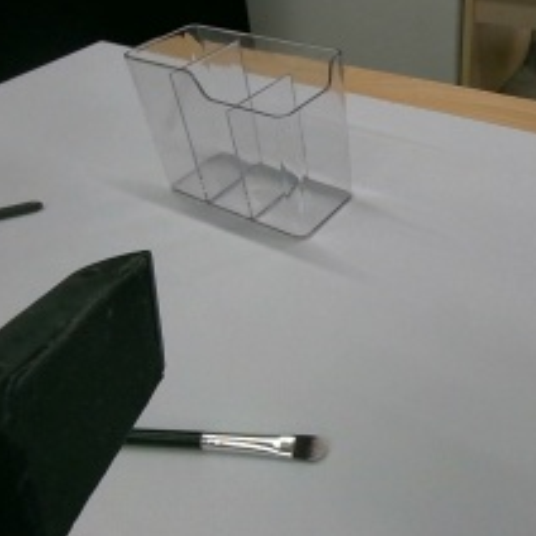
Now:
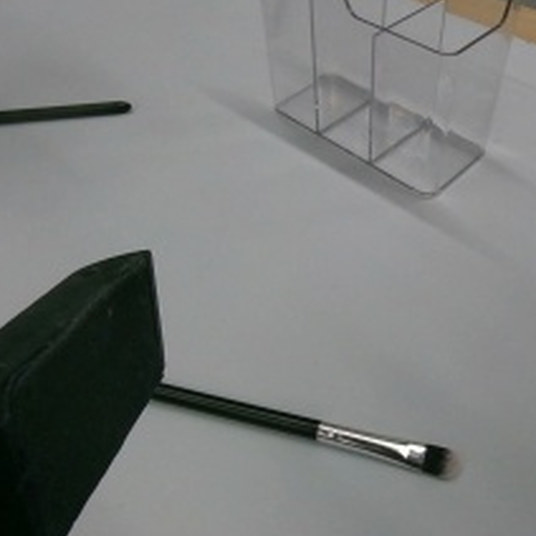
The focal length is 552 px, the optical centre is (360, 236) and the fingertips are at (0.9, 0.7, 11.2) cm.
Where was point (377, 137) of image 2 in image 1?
[254, 196]
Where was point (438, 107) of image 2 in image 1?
[294, 161]
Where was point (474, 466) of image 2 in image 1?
[340, 448]
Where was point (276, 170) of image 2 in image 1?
[173, 238]
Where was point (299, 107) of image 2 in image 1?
[193, 183]
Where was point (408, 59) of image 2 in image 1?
[258, 126]
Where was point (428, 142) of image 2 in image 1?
[300, 194]
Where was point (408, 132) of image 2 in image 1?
[285, 189]
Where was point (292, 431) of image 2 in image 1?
[178, 444]
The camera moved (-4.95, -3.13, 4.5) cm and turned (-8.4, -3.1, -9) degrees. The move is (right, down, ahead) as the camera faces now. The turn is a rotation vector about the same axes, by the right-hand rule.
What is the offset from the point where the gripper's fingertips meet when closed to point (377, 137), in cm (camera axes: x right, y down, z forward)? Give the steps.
Match in image 1: (254, 196)
Lens distortion: small
Without the rotation = (254, 196) rotated by (8.4, 3.1, 9) degrees = (297, 100)
Disparity in x = 297 - 377 = -80 px
Pixels from centre = 297 - 360 = -63 px
Depth = (focal length * move right - pixels from centre * move ahead) / disparity = (552 * (-4.95) - (-63) * 4.5) / (-80) = (-2732.4 - (-283.5)) / (-80) = -2448.9 / (-80) = 30.6 cm
Right of the camera = (x - centre x) * depth / focal length = (377 - 360) * 30.6 / 552 = 0.9 cm
Down from the camera = (y - centre y) * depth / focal length = (137 - 236) * 30.6 / 552 = -5.5 cm
Offset = (right, down, depth) - fingertips = (0.9, -5.5, 30.6) - (0.9, 0.7, 11.2) = (0.0, -6.2, 19.4) cm
If I closed now, would that point be between the fingertips? no
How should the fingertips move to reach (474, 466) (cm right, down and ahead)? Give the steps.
Match in image 1: (340, 448)
Lens distortion: small
Without the rotation = (340, 448) rotated by (8.4, 3.1, 9) degrees = (345, 356)
Disparity in x = 345 - 474 = -129 px
Pixels from centre = 345 - 360 = -15 px
Depth = (focal length * move right - pixels from centre * move ahead) / disparity = (552 * (-4.95) - (-15) * 4.5) / (-129) = (-2732.4 - (-67.5)) / (-129) = -2664.9 / (-129) = 20.7 cm
Right of the camera = (x - centre x) * depth / focal length = (474 - 360) * 20.7 / 552 = 4.3 cm
Down from the camera = (y - centre y) * depth / focal length = (466 - 236) * 20.7 / 552 = 8.6 cm
Offset = (right, down, depth) - fingertips = (4.3, 8.6, 20.7) - (0.9, 0.7, 11.2) = (3.4, 7.9, 9.5) cm
If I closed now, would that point be between the fingertips? no
